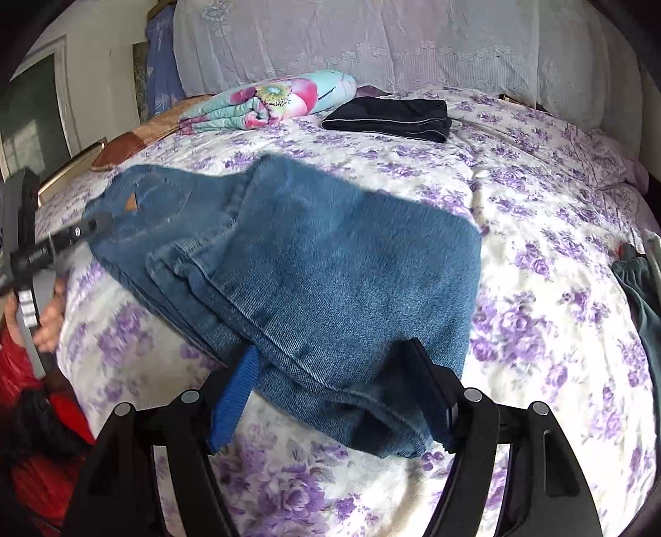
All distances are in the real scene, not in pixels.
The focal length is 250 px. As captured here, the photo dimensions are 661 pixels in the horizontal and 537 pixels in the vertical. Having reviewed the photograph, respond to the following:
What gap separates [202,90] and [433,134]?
3.614 ft

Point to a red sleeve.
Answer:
[15,366]

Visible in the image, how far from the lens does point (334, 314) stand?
0.395 feet

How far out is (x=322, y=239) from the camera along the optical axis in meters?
0.147

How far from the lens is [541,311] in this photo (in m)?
0.146

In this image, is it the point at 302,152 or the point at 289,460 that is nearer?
the point at 289,460

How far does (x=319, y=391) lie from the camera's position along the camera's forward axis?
0.102 meters

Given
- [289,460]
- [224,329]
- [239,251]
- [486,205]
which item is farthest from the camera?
[486,205]

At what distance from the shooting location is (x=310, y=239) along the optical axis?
0.478ft

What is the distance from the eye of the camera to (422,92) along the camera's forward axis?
1.892 ft

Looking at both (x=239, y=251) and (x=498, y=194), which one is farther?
(x=498, y=194)

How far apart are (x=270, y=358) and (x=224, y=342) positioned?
0.097ft

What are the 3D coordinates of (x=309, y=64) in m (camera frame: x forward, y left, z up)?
(0.667, 0.083, 0.787)

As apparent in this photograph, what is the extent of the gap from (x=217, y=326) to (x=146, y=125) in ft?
2.978

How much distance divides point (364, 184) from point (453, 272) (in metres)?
0.182

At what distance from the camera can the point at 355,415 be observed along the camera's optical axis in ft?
0.318

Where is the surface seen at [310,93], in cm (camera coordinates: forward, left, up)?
(52.7, 5.7, 48.9)

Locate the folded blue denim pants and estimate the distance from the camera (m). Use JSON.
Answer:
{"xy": [314, 264], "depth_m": 0.136}

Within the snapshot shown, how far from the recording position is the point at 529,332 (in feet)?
0.439
